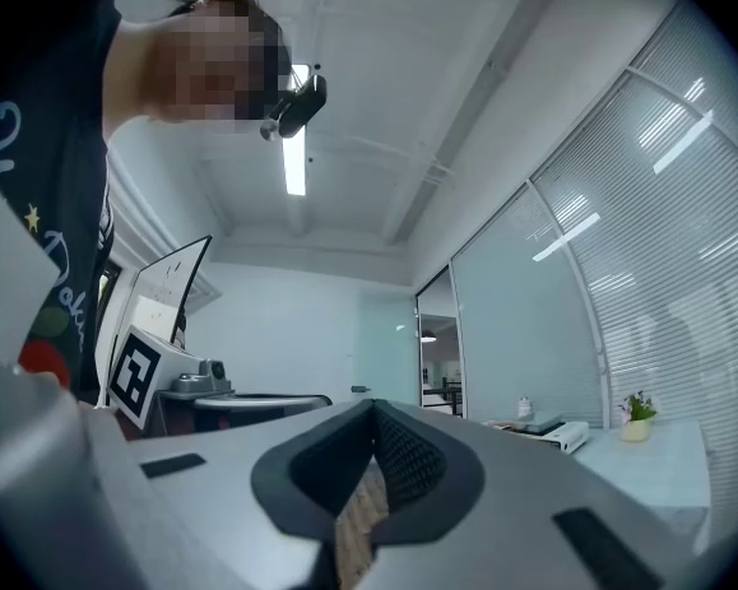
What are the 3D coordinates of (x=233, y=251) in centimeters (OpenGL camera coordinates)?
(-219.2, 72.4, -275.3)

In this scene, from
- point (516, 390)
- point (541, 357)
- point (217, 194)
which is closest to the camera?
point (541, 357)

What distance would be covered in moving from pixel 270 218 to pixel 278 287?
1.26 meters

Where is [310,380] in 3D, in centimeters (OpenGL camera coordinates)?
(-73.9, -106.1, -221.9)

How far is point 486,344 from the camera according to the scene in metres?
1.37

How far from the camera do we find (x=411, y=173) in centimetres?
211.1

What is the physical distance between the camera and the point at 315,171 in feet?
7.46

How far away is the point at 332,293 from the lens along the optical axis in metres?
2.73

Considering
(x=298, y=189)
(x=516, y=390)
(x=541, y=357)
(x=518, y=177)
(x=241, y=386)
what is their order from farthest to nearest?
(x=241, y=386) > (x=298, y=189) > (x=518, y=177) > (x=516, y=390) > (x=541, y=357)

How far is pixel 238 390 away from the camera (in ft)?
6.59

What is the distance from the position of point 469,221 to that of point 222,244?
361.1 cm

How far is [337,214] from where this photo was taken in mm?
3006

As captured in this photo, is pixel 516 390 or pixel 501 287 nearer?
pixel 516 390

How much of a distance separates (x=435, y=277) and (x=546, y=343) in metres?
1.62

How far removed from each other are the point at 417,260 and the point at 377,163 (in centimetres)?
148.5

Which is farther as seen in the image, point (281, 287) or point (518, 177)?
point (281, 287)

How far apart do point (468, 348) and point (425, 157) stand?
6.607ft

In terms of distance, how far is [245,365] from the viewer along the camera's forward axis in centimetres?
214.9

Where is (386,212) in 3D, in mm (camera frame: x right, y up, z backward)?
(279, 1328, -2950)

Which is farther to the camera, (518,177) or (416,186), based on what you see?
(416,186)

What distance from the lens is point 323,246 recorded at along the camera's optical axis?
3111mm

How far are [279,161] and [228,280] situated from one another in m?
1.82

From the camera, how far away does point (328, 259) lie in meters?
3.04
